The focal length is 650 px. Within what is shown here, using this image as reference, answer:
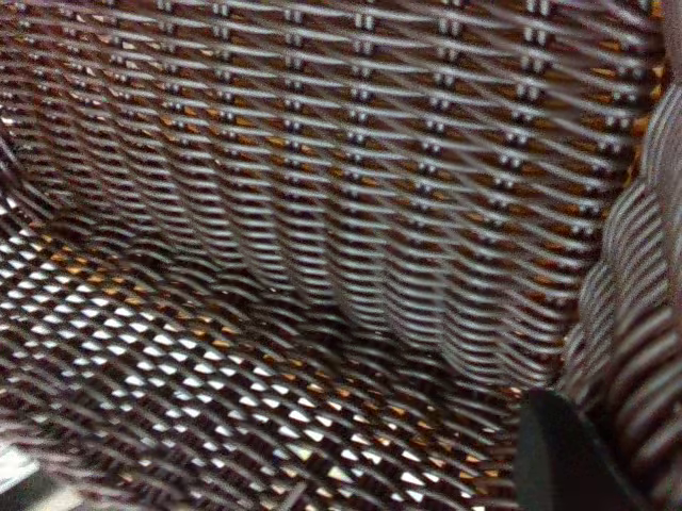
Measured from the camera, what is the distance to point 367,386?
0.228 m

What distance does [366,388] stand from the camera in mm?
228

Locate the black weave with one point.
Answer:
(320, 212)

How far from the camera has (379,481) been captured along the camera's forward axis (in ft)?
0.663
